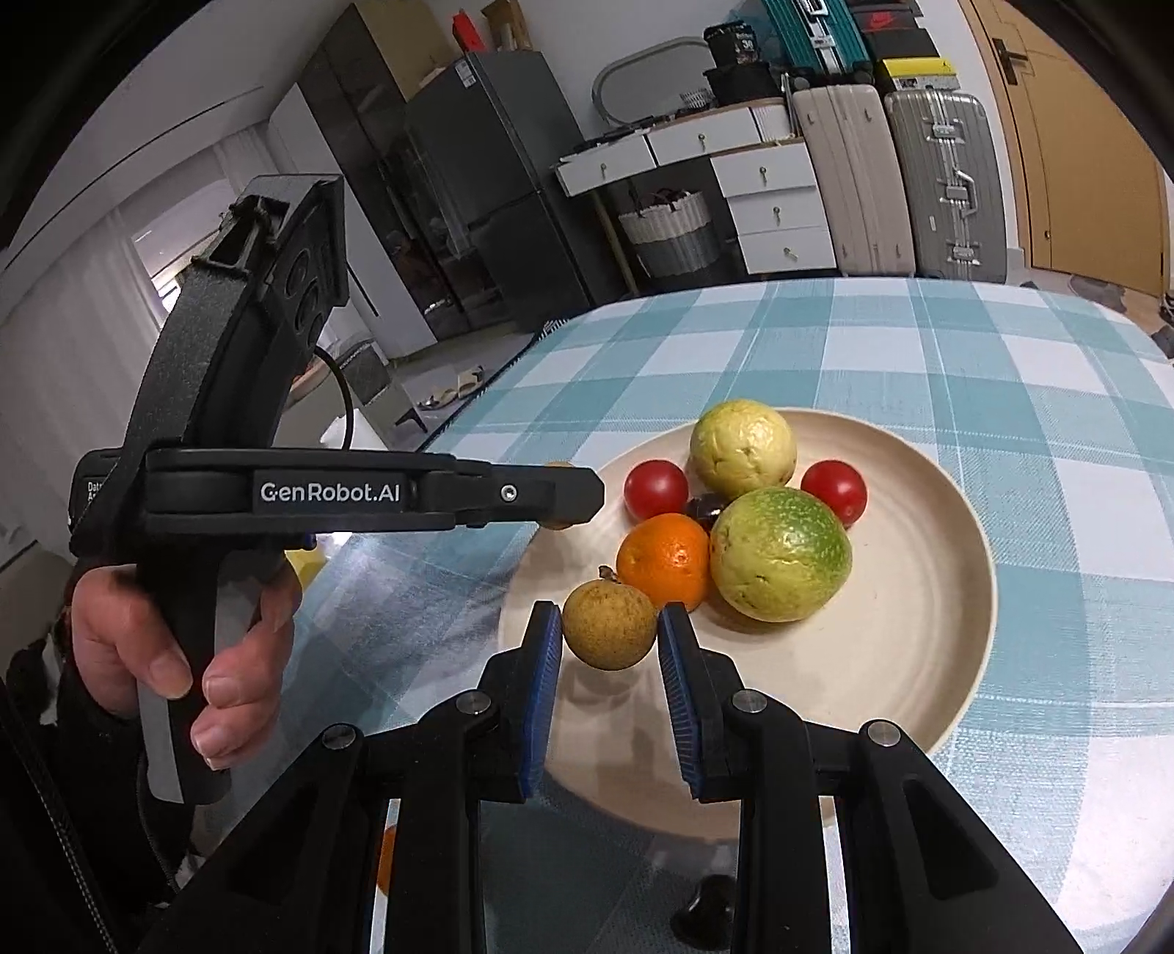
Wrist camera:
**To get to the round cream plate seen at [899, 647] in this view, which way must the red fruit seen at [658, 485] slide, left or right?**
right

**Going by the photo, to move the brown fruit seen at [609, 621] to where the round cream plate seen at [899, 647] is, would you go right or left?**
right

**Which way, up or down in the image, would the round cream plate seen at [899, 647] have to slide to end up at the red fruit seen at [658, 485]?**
up

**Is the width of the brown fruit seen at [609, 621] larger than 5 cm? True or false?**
False

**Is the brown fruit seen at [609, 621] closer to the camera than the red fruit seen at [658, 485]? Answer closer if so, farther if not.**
closer

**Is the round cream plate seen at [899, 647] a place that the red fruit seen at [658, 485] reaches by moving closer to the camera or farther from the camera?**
closer

